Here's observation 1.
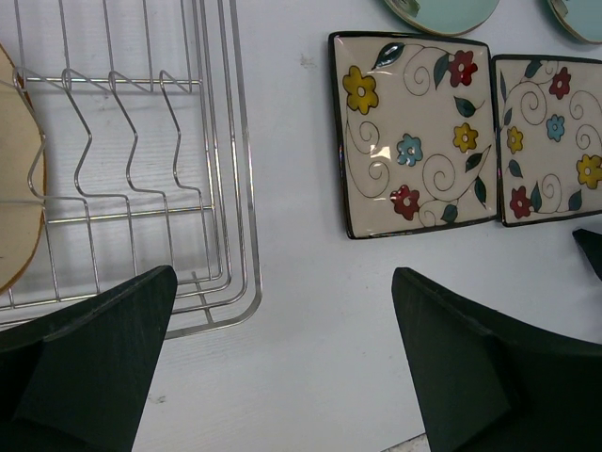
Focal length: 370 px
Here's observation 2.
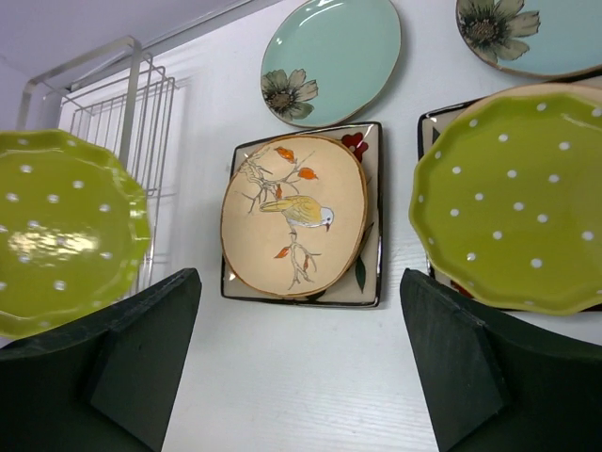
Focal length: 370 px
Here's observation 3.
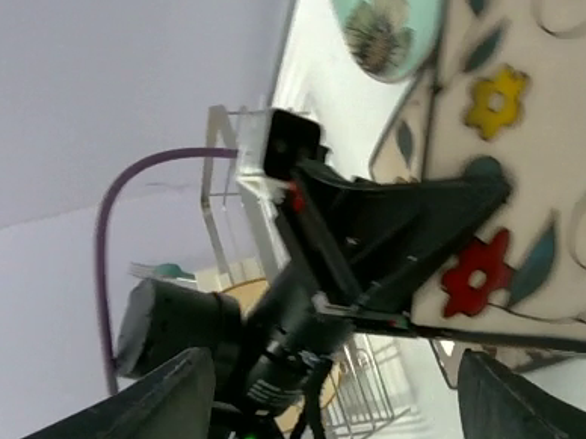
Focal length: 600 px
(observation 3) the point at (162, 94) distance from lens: 0.825 m
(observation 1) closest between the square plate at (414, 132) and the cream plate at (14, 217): the cream plate
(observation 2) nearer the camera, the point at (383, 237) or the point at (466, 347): the point at (466, 347)
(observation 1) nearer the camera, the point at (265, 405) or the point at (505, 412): the point at (505, 412)
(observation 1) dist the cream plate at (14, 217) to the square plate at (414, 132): 0.376 m
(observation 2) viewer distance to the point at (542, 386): 0.061 m
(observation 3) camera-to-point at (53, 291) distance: 0.959 m
